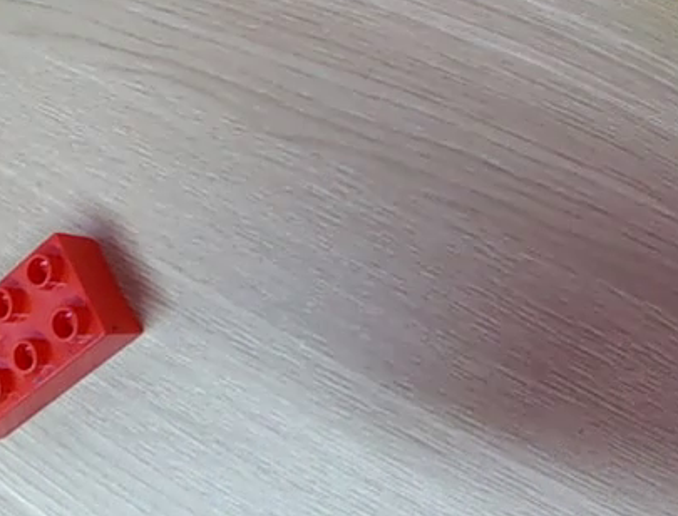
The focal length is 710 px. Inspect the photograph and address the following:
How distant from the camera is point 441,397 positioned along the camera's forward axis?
0.546ft

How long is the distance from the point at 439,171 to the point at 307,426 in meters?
0.071

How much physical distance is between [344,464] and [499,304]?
55mm

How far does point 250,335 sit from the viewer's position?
0.179 m

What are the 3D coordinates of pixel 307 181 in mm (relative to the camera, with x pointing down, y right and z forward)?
(-19, -8, 178)

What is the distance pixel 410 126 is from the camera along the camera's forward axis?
173 mm

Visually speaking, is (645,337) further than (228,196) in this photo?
No

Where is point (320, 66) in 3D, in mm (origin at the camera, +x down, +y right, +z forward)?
(-50, -5, 180)

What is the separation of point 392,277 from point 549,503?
68 millimetres

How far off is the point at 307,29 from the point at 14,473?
0.517ft

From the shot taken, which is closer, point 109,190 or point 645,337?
point 645,337

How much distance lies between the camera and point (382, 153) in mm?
174

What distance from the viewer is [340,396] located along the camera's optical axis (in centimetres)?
17.2

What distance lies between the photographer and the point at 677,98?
0.516ft

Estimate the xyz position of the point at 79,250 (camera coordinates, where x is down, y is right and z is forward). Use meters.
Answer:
(-0.002, -0.070, 0.181)

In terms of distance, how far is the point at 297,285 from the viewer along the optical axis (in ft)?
0.580

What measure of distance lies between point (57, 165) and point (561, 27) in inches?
5.79

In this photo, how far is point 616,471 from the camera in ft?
0.507

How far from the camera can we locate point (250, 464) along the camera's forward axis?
0.578 ft

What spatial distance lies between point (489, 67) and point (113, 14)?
0.370ft

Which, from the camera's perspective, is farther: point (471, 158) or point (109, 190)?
point (109, 190)
